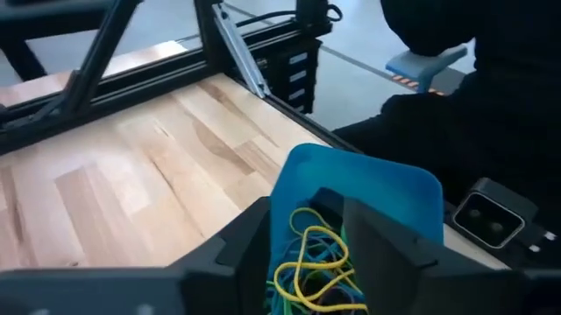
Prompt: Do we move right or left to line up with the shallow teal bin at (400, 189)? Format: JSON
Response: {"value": "right"}

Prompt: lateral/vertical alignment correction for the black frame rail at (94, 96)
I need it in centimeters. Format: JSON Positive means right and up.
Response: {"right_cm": -27.6, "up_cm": 0.5}

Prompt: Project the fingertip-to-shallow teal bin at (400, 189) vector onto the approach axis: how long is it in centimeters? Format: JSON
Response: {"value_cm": 13.0}

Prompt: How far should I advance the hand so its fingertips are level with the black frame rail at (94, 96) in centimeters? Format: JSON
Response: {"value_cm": 30.4}

